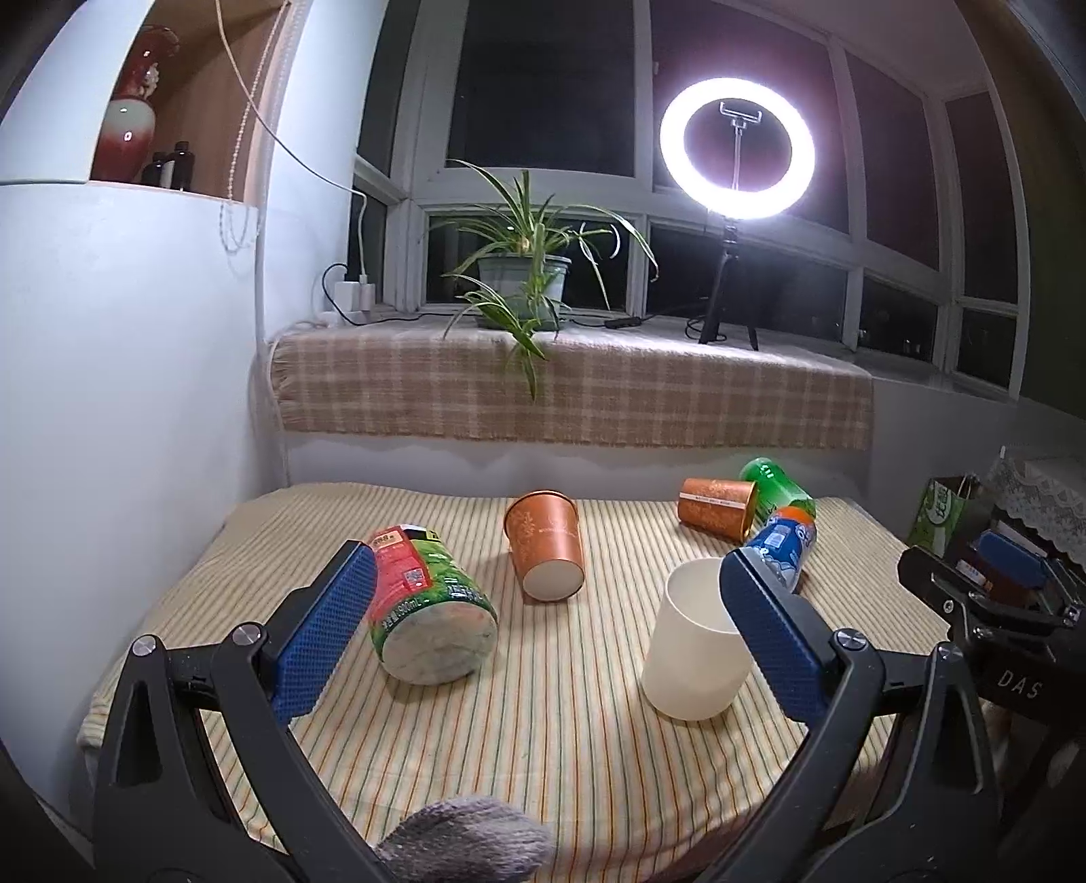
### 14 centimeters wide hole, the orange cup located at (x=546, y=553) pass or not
Yes.

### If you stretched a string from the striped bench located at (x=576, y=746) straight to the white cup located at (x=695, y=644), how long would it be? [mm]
100

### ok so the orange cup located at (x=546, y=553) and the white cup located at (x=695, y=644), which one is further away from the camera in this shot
orange cup

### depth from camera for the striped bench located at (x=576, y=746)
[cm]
20.2

